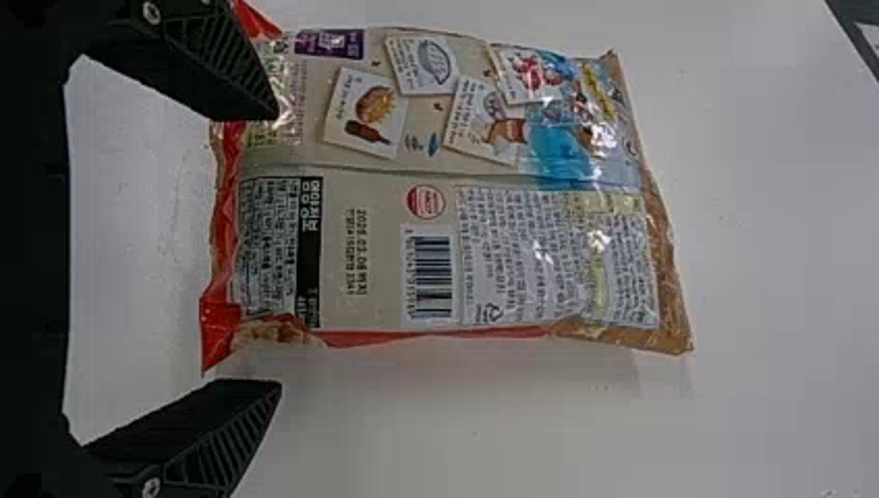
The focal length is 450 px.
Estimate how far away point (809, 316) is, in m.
0.256
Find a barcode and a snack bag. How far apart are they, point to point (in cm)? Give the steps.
Barcode: pixel (428, 245), depth ≈ 17.6 cm
Snack bag: pixel (440, 208), depth ≈ 18.3 cm
Gap across the image ≈ 1.6 cm
Depth gap = 18.3 - 17.6 = 0.7 cm
Straight-line distance = sqrt(gap across the image^2 + depth gap^2) = sqrt(1.6^2 + 0.7^2) = 1.7 cm
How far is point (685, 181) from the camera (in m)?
0.284
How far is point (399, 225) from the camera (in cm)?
17.7
